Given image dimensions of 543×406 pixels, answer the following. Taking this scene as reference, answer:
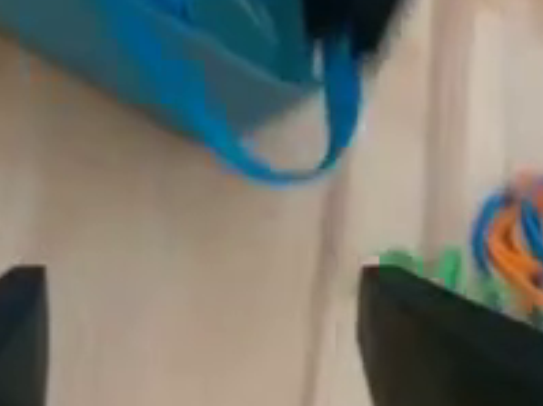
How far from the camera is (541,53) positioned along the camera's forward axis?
1.635ft

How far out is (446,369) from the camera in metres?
0.089

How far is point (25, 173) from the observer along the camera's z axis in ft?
0.966

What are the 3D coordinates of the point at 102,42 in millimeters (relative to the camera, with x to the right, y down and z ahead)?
(-58, -55, 294)

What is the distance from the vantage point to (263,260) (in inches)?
13.23

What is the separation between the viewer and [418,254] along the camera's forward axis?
1.256 feet

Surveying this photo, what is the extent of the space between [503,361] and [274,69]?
0.960 ft

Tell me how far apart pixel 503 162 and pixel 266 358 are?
180 mm

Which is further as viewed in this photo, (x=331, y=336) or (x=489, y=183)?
(x=489, y=183)

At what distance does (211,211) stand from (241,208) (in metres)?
0.013

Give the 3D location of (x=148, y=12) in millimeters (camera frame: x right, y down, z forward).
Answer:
(-39, -60, 275)

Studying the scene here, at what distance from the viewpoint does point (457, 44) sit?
460 mm

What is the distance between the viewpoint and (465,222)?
0.407 metres

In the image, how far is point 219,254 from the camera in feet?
1.069

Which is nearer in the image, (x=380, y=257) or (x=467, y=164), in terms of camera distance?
(x=380, y=257)

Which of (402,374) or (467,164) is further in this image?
(467,164)

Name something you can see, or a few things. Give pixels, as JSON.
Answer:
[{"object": "blue rubber band", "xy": [241, 23]}]

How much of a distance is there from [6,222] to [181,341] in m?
0.072
